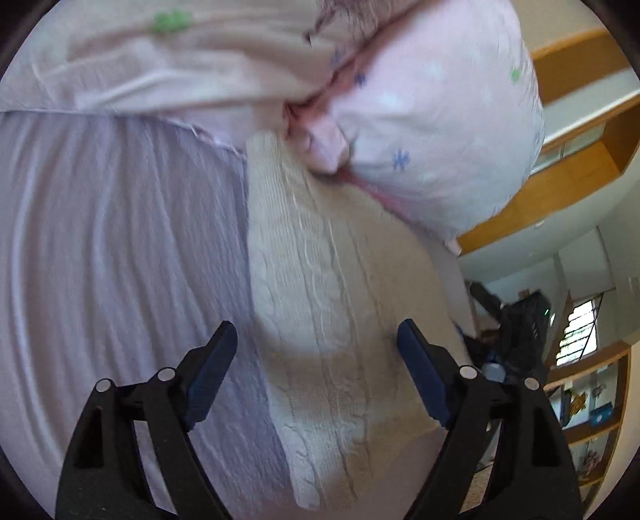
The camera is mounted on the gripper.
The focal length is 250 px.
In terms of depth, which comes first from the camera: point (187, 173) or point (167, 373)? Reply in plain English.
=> In the comparison between point (187, 173) and point (167, 373), the closer to the camera is point (167, 373).
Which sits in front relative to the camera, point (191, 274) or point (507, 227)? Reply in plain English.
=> In the depth comparison of point (191, 274) and point (507, 227), the closer one is point (191, 274).
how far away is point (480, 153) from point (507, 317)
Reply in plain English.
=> The distance of point (507, 317) from point (480, 153) is about 18.5 cm.
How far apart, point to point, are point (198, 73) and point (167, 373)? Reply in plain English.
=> From point (198, 73) to point (167, 373) it is 15.0 cm.
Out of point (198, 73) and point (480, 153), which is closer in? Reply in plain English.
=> Depth-wise, of point (198, 73) and point (480, 153), the nearer is point (198, 73).
